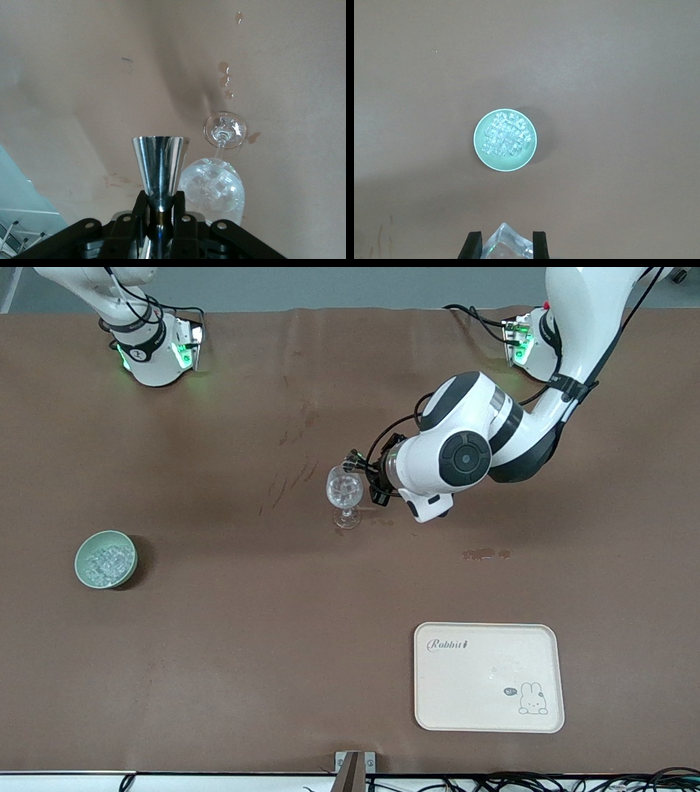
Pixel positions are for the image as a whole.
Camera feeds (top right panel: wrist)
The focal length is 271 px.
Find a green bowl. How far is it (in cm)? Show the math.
Pixel: (507, 142)
Edge pixels: (473, 140), (537, 140)
Apparent size = 537 - 473 = 64 px
Physical size ≈ 13.6 cm
Depth = focal length × physical size / apparent size = 271 × 13.6 / 64 = 57.6 cm
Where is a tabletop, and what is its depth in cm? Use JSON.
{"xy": [648, 84], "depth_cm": 59.4}
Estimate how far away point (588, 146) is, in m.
0.621
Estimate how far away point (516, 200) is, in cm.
64.5
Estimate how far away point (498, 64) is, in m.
0.596
